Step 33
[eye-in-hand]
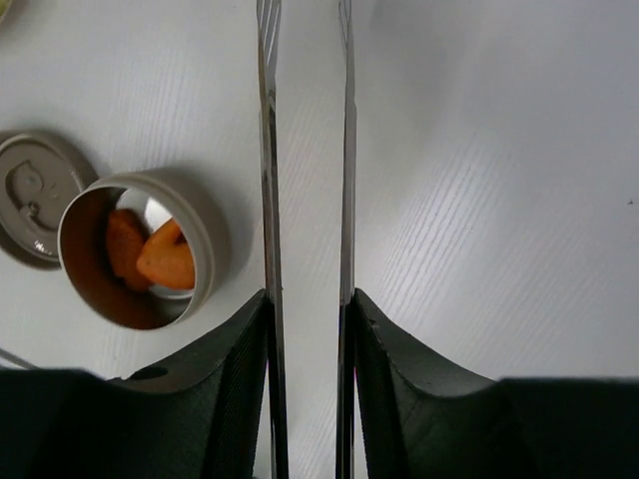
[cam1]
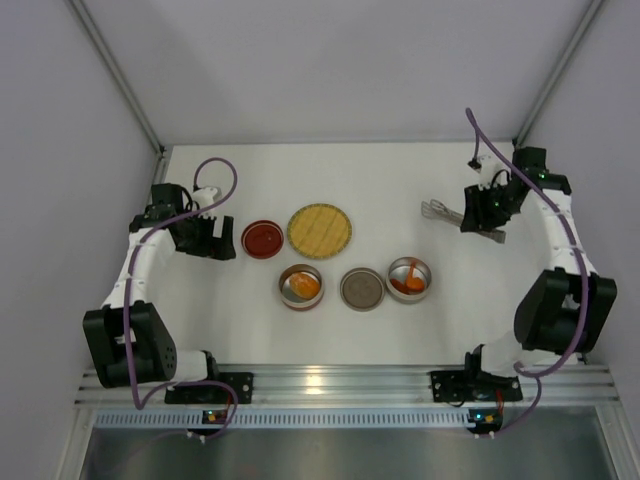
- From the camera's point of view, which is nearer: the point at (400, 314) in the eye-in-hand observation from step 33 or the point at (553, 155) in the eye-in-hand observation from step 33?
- The point at (553, 155) in the eye-in-hand observation from step 33.
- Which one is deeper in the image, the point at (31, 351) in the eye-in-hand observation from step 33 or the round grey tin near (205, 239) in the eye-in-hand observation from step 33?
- The point at (31, 351) in the eye-in-hand observation from step 33.
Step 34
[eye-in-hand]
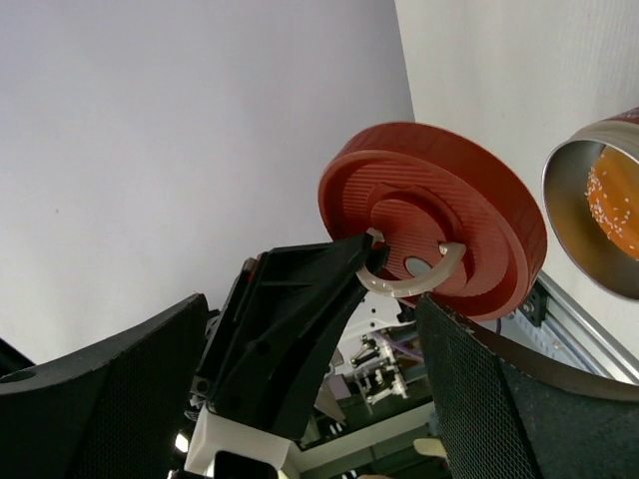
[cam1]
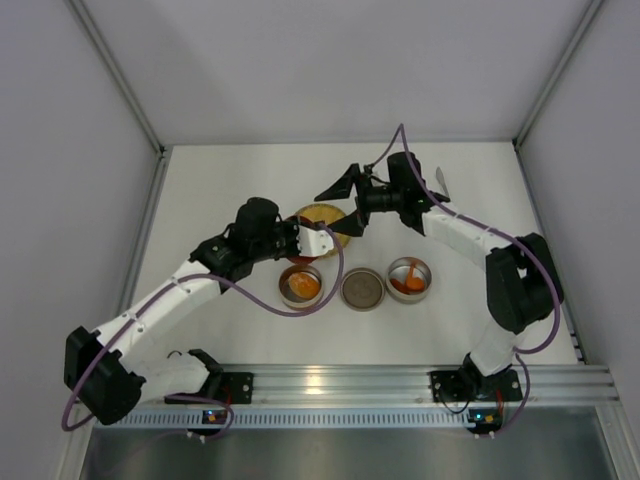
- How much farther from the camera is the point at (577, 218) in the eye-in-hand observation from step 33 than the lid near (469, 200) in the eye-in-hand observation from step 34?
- 9.6 centimeters.
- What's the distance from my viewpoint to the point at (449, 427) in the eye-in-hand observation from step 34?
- 11.1 centimeters.
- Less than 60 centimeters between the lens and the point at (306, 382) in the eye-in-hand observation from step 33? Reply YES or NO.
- YES.
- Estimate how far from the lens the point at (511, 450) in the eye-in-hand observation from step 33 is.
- 3.5 centimeters.
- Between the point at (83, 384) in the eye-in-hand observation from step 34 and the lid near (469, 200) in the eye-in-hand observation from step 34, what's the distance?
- 13.8 centimeters.
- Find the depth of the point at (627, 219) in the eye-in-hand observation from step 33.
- 24.3 centimeters.
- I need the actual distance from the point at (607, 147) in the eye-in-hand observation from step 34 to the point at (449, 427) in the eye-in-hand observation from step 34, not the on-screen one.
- 22.4 centimeters.
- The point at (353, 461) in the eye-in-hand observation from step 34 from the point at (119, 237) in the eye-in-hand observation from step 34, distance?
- 350.4 centimeters.
